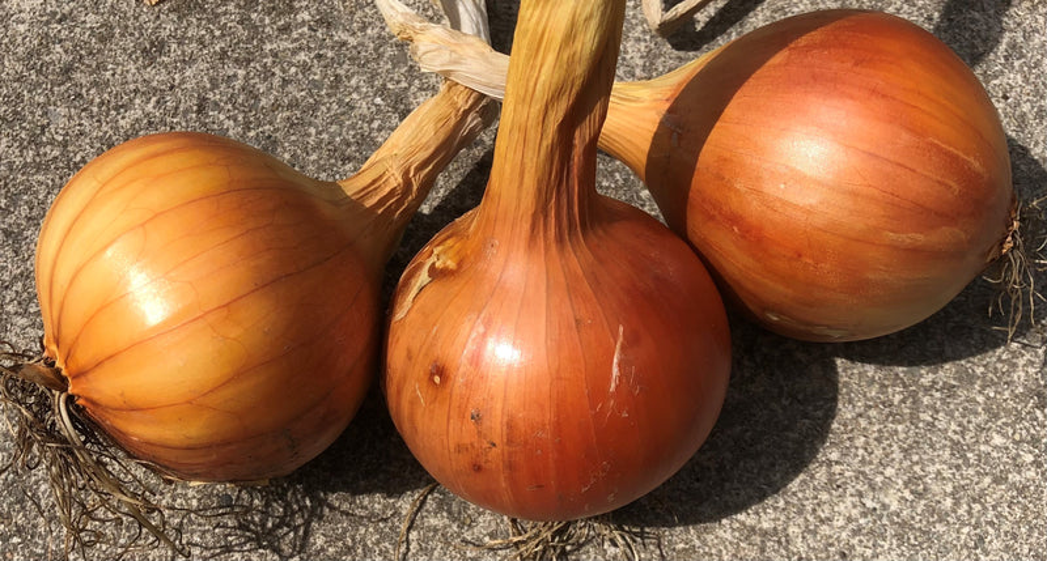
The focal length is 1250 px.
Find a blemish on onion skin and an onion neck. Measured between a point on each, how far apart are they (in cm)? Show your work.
Blemish on onion skin: pixel (617, 358), depth ≈ 29.7 cm
Onion neck: pixel (414, 162), depth ≈ 35.8 cm
Offset in the image plane ≈ 7.5 cm
Depth offset = 35.8 - 29.7 = 6.1 cm
Distance = √(offset in the image plane² + depth offset²) = √(7.5² + 6.1²) = 9.7 cm
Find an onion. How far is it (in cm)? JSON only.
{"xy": [813, 168], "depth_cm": 30.4}
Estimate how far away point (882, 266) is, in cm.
31.0
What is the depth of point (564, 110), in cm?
28.7
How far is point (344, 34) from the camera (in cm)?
41.1
